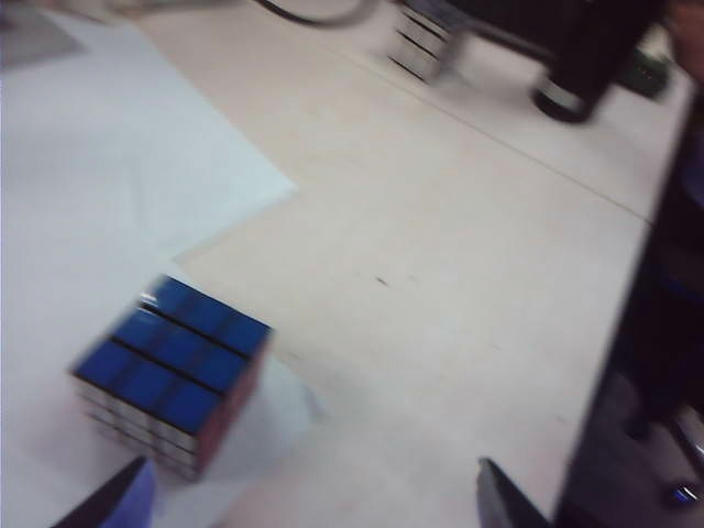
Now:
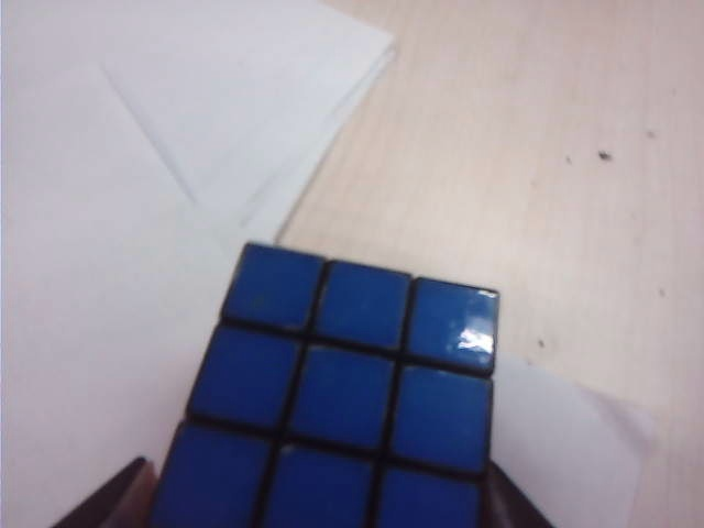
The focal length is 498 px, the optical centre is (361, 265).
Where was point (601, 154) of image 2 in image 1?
[379, 279]
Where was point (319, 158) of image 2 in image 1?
[222, 231]
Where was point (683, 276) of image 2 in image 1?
[389, 349]
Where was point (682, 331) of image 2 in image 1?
[373, 374]
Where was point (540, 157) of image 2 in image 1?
[344, 269]
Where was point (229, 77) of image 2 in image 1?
[194, 178]
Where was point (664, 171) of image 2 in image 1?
[409, 297]
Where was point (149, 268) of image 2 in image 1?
[102, 253]
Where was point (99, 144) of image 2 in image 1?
[107, 187]
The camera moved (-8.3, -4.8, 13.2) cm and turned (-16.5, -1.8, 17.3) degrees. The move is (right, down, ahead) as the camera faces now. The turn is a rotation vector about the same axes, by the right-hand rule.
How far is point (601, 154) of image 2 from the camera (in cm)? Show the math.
Match in image 1: (379, 279)
Lens distortion: small
Corrected for the turn = (379, 279) rotated by (16.5, 1.8, -17.3) degrees = (377, 126)
Parallax in x = 377 − 601 = -224 px
Pixels from centre = 377 − 361 = 16 px
Depth = (focal length × move right − pixels from centre × move ahead) / parallax = (498 × (-8.3) − 16 × 13.2) / (-224) = (-4133.4 − 211.2) / (-224) = -4344.6 / (-224) = 19.4 cm
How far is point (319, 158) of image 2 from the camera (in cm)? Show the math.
Match in image 1: (222, 231)
Lens distortion: small
Corrected for the turn = (222, 231) rotated by (16.5, 1.8, -17.3) degrees = (206, 127)
Parallax in x = 206 − 319 = -113 px
Pixels from centre = 206 − 361 = -155 px
Depth = (focal length × move right − pixels from centre × move ahead) / parallax = (498 × (-8.3) − (-155) × 13.2) / (-113) = (-4133.4 − (-2046)) / (-113) = -2087.4 / (-113) = 18.5 cm
